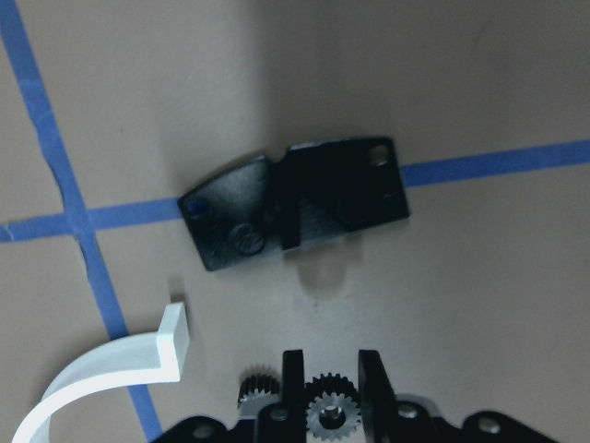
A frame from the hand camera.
Input: Distance between the flat black plate seen at (304, 197) and the small grey bearing gear seen at (324, 410) please
[mm] Roughly is fine. Digits only.
Output: 79
Input: Range to the small grey bearing gear seen at (324, 410), in mm? Roughly is fine. Digits only.
Output: 152
Input: Camera-to-surface at (560, 29) range, in mm? Roughly is fine. Digits only.
Output: 159
